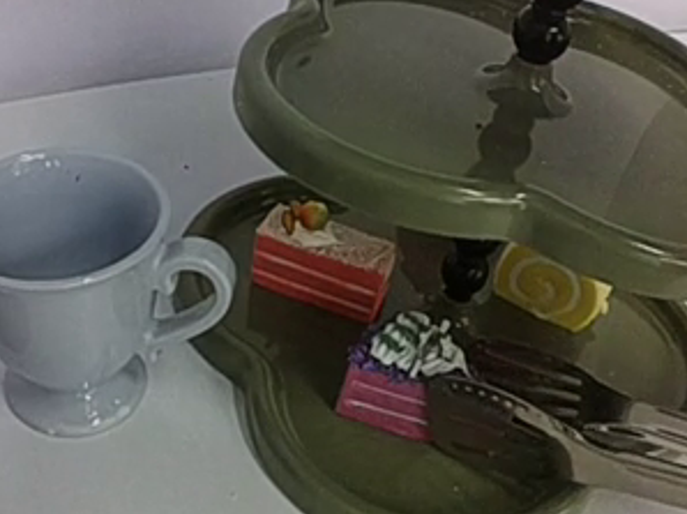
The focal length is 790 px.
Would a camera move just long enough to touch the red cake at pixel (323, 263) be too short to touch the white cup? no
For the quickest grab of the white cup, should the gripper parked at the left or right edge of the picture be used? left
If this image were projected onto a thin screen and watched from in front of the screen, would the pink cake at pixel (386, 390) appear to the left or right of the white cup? right
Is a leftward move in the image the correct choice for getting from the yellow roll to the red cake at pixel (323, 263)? yes
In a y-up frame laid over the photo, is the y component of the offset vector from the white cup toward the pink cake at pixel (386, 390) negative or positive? negative
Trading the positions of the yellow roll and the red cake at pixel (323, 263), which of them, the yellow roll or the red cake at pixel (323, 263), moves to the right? the red cake
